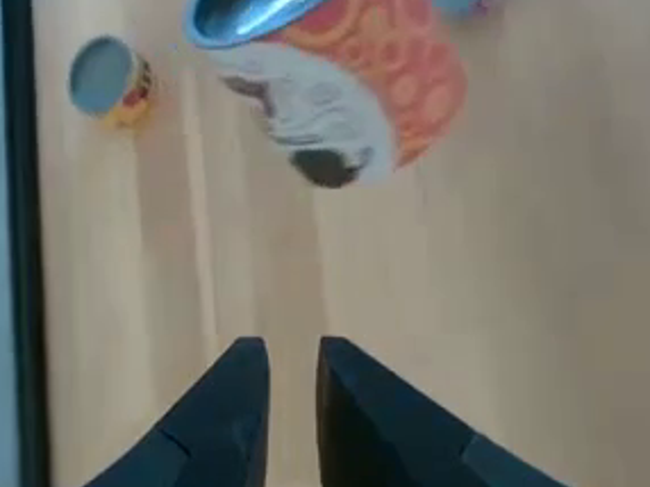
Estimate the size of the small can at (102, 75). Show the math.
Real size ~ 7.2 cm
Edge pixels: (76, 59), (149, 105)
Apparent size = sqrt((149 - 76)**2 + (105 - 59)**2) = 86 px
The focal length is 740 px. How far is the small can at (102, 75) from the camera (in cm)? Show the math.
Distance from the camera = focal length * real size / apparent size = 740 * 7.2 / 86 = 62.0 cm
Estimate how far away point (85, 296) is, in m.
0.59
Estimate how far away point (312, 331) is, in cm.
49.0
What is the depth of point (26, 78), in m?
0.65
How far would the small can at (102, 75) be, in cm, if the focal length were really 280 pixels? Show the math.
Distance from the camera = focal length * real size / apparent size = 280 * 7.2 / 86 = 23.4 cm
